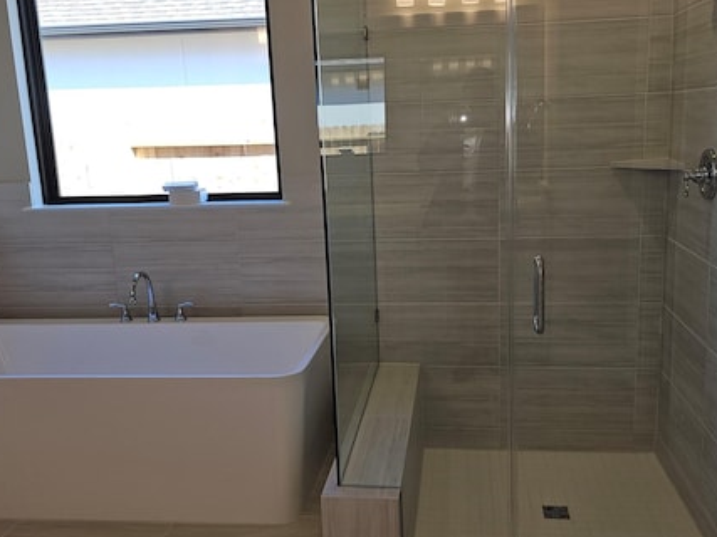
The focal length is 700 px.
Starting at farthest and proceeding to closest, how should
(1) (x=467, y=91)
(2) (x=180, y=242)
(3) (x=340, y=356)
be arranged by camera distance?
(2) (x=180, y=242) > (1) (x=467, y=91) > (3) (x=340, y=356)

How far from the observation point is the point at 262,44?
320 centimetres

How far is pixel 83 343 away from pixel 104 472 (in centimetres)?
87

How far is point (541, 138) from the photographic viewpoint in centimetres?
266

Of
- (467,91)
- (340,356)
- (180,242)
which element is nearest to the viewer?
(340,356)

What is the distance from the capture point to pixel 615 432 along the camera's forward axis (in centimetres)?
286

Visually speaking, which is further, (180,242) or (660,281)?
(180,242)

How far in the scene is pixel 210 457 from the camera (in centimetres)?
253

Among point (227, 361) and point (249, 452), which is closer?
point (249, 452)

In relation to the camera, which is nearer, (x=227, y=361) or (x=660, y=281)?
(x=660, y=281)

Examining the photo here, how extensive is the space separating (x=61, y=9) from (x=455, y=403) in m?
2.59

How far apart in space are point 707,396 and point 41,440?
238 centimetres

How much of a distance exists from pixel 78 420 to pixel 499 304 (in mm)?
1682

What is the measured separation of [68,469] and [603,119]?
2389 mm

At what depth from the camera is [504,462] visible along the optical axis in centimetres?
278

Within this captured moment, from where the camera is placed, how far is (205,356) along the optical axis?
3192 mm

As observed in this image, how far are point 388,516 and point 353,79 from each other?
149 cm

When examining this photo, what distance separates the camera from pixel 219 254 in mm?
3255

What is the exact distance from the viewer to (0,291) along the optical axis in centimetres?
345

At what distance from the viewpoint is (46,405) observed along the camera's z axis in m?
2.55

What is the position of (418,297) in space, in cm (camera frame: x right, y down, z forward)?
(26, 13, 298)

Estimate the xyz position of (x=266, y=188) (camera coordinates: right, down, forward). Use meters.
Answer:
(-0.44, -0.38, 3.33)

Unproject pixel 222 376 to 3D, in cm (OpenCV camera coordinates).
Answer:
(-47, 38, 246)
